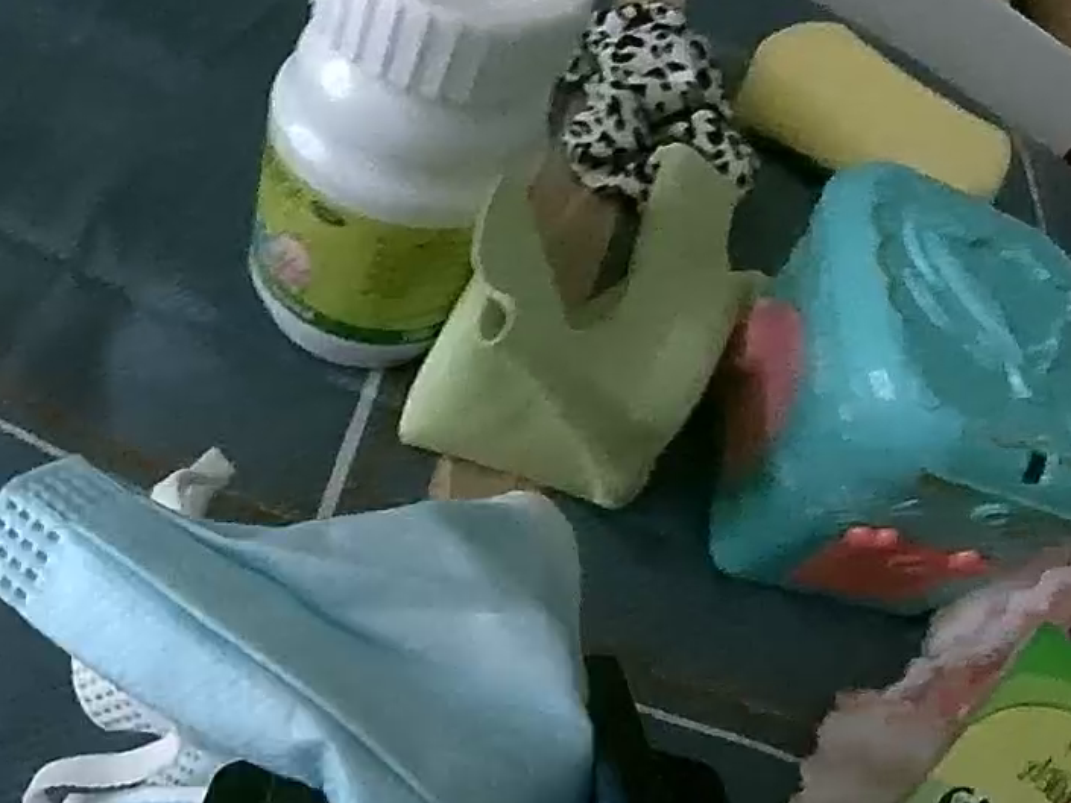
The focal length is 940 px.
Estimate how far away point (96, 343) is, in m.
0.203
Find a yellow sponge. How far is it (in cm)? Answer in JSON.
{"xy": [833, 97], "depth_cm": 28.5}
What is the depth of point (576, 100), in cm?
28.6
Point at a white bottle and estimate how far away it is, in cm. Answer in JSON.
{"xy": [453, 8], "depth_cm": 14.2}
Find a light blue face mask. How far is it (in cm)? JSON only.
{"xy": [385, 659], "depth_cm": 10.2}
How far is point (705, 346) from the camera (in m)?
0.197
